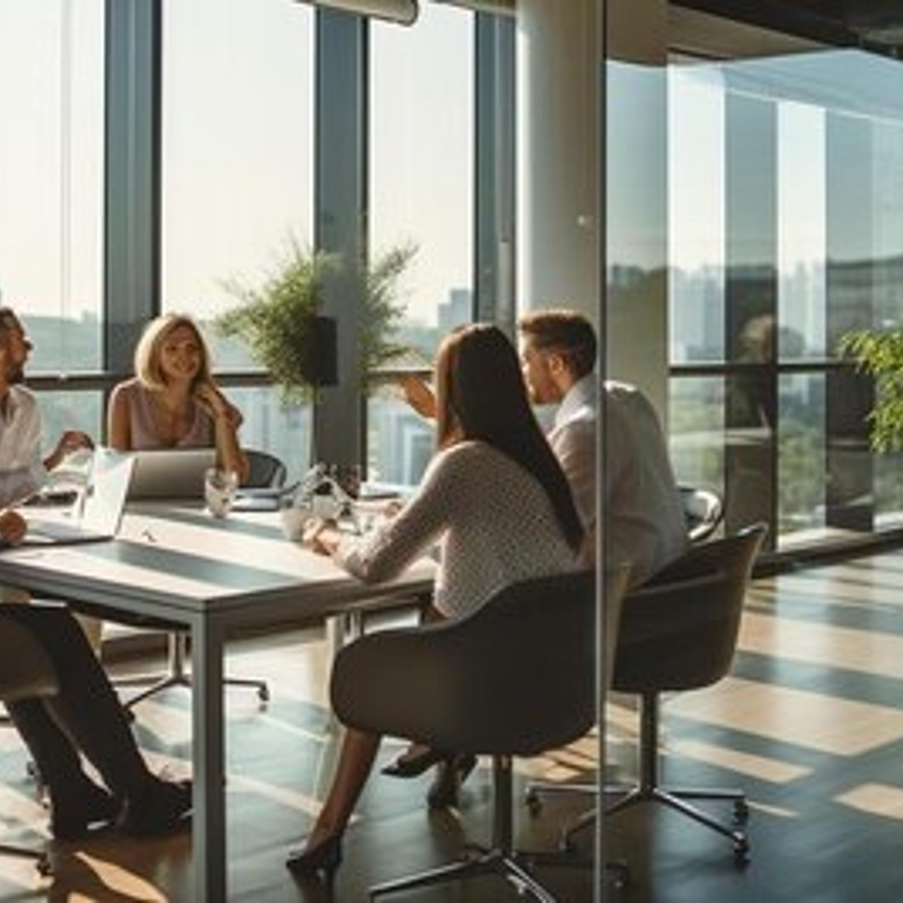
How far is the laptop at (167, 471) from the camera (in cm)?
562.9
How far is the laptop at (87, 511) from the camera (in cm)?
471.5
